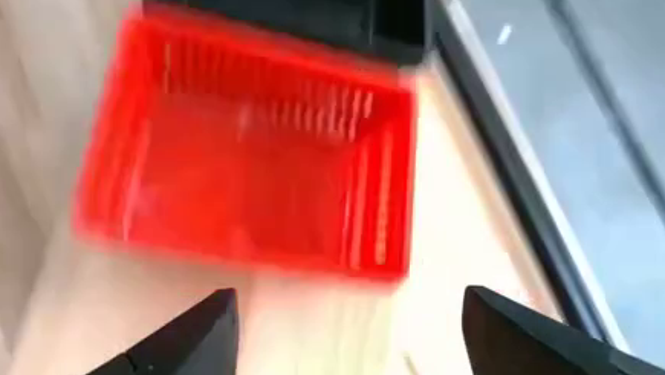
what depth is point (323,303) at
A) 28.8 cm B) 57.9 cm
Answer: A
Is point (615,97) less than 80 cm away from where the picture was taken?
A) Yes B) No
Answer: B
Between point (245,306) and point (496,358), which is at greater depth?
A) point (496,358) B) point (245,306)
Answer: B
